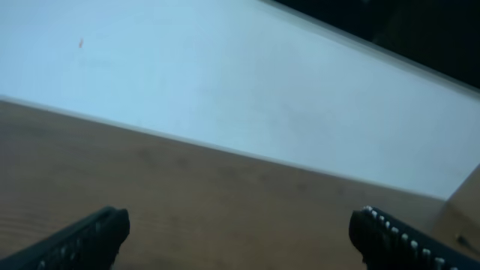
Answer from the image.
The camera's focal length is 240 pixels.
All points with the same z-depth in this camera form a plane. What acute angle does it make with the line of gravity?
23 degrees

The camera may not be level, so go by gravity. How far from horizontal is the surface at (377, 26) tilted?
88 degrees

